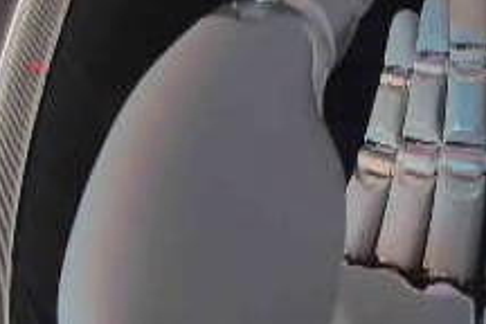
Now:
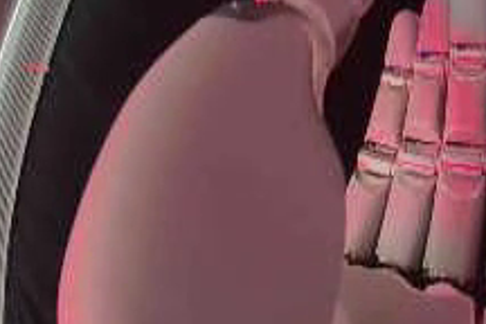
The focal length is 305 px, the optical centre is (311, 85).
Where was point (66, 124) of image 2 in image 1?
[68, 124]
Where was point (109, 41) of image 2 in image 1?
[110, 39]
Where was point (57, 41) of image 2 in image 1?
[58, 41]
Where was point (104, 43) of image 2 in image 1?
[105, 42]
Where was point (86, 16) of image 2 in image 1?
[87, 16]
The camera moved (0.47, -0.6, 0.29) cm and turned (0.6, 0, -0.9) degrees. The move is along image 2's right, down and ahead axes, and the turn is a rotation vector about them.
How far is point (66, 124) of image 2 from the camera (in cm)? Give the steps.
In image 1: (68, 124)
Lens distortion: too large to triangulate
Depth ~ 88.3 cm
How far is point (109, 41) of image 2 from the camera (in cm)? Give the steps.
In image 1: (110, 39)
Lens distortion: too large to triangulate
Depth ~ 90.0 cm
